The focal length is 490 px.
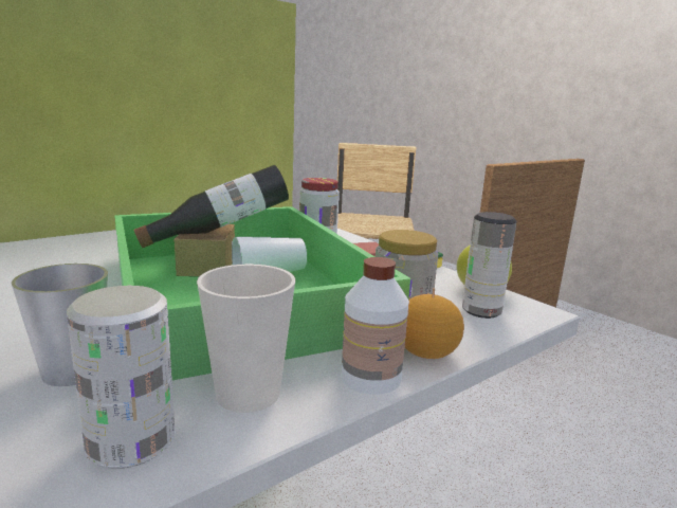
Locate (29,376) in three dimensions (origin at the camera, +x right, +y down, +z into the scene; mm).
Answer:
(-297, 117, 470)

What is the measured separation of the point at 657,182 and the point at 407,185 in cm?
123.0

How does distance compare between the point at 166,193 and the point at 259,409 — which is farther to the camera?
the point at 166,193

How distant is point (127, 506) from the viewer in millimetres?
329

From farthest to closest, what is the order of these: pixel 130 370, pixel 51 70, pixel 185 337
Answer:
pixel 51 70, pixel 185 337, pixel 130 370

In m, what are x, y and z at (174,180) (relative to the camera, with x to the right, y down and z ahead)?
(-0.343, -0.153, 1.021)

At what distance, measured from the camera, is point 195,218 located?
72.0cm

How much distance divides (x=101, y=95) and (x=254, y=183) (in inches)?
15.32

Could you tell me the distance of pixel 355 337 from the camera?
0.458m

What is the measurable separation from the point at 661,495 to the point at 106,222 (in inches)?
66.25

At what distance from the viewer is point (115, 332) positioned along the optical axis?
32.6 centimetres

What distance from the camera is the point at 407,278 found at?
56.1cm

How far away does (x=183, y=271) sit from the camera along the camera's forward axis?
734mm

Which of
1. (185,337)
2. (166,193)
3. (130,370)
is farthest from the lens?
(166,193)

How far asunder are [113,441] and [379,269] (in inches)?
9.87

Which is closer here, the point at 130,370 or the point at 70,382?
the point at 130,370

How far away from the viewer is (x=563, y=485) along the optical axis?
57.91 inches

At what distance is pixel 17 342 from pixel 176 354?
203 millimetres

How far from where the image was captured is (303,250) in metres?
0.736

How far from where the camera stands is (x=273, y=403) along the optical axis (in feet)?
1.463

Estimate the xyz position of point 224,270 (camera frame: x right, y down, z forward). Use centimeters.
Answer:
(-10.5, 1.5, 45.3)

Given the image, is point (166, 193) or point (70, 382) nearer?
point (70, 382)

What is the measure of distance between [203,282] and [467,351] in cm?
30.7
